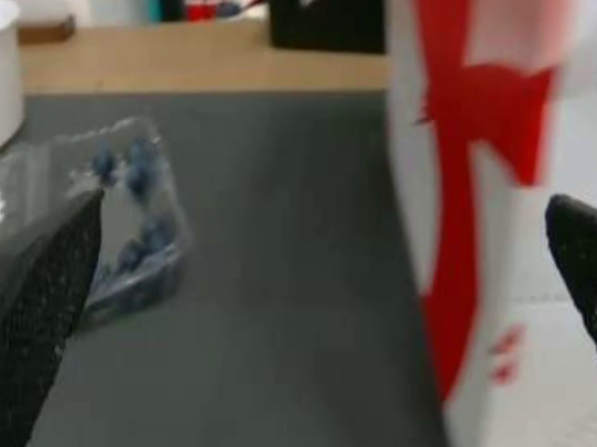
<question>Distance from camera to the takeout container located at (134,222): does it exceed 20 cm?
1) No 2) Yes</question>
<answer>2</answer>
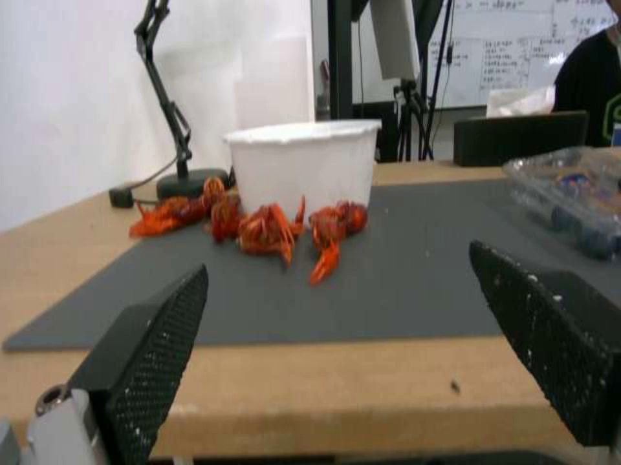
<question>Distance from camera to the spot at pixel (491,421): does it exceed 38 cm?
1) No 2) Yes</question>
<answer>1</answer>
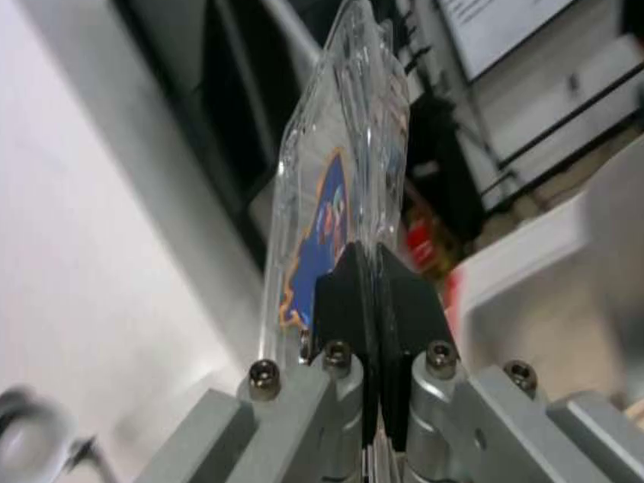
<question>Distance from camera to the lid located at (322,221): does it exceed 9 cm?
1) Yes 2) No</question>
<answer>1</answer>
